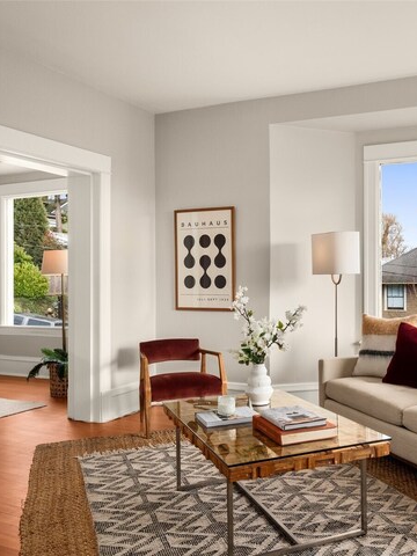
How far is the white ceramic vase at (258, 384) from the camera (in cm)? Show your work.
Opposite edges: (254, 364), (263, 406)
Real span ≈ 24.8 cm
Span in pixels = √((263 - 254)² + (406 - 364)²) = 43 px
Focal length ≈ 540 px
Distance from the camera = focal length × real span / span in pixels = 540 × 24.8 / 43 = 311.4 cm
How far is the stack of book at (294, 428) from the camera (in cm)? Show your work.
Opposite edges: (252, 427), (337, 422)
Real span ≈ 38.3 cm
Span in pixels = √((337 - 252)² + (427 - 422)²) = 85 px
Distance from the camera = focal length × real span / span in pixels = 540 × 38.3 / 85 = 243.3 cm
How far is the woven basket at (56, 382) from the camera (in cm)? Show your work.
Opposite edges: (54, 364), (56, 399)
Real span ≈ 34.9 cm
Span in pixels = √((56 - 54)² + (399 - 364)²) = 35 px
Distance from the camera = focal length × real span / span in pixels = 540 × 34.9 / 35 = 538.5 cm
